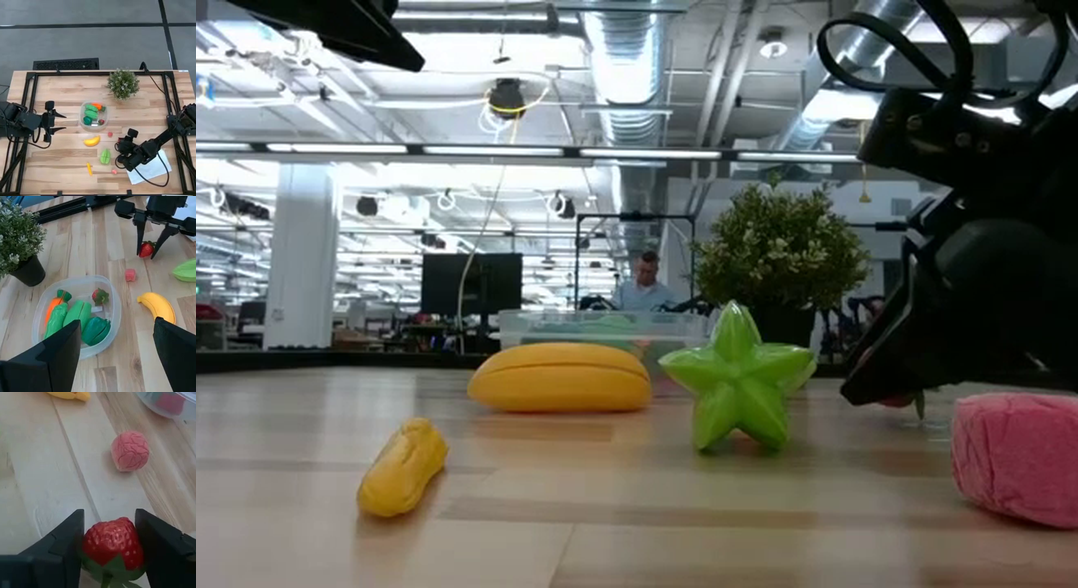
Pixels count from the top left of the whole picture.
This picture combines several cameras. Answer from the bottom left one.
How far should the jaws open to grab the pink berry at column 130, row 451?
[A] 3.7 cm
[B] 2.6 cm
[B] 2.6 cm
Which is further into the scene, the pink berry at column 130, row 451 or the strawberry at column 113, row 544?
[A] the strawberry
[B] the pink berry
[B] the pink berry
